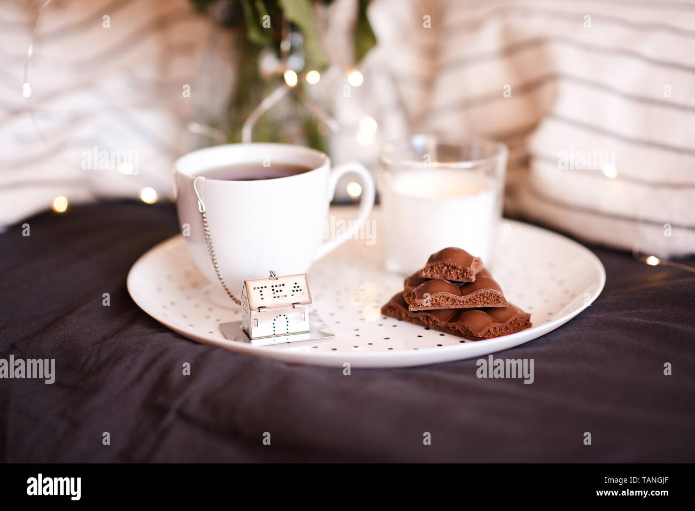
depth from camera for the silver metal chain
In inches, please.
It's about 18.7 in away.
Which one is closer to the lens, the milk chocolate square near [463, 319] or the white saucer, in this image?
Looks like the milk chocolate square.
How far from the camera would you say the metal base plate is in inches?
I'd say 17.5 in.
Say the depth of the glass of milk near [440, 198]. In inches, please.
Somewhere near 20.4 in.
